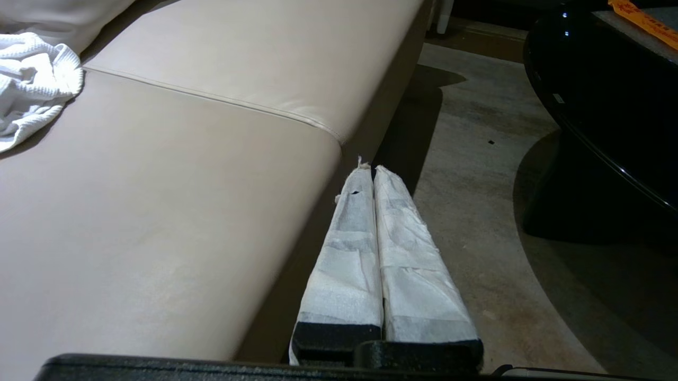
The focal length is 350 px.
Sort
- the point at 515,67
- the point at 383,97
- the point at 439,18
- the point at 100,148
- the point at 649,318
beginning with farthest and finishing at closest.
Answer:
1. the point at 439,18
2. the point at 515,67
3. the point at 649,318
4. the point at 383,97
5. the point at 100,148

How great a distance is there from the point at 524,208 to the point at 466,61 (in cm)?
80.5

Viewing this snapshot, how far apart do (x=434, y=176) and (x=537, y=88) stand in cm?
47.2

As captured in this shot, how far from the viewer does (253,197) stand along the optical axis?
384mm

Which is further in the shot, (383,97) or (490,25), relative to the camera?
(490,25)

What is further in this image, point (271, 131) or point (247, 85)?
point (247, 85)

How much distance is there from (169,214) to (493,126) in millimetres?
1118

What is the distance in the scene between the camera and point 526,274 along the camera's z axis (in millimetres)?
818

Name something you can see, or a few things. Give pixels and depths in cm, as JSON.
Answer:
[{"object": "beige sofa", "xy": [174, 159], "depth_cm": 41.8}, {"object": "white towel", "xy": [31, 79], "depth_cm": 49.5}, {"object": "concrete floor", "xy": [477, 159], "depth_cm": 107.5}]

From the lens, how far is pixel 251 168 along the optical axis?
41.5cm

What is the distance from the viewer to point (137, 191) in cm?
38.0

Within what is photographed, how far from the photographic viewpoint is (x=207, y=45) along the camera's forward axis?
2.026 ft

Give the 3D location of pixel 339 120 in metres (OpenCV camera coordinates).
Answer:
(-0.001, -0.110, 0.505)

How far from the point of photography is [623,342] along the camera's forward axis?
28.34 inches

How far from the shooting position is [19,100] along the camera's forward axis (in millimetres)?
450

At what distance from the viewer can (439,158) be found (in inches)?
42.15

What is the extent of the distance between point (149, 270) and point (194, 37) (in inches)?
19.44

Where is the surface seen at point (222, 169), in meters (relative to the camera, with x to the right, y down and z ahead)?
(-0.141, -0.031, 0.411)
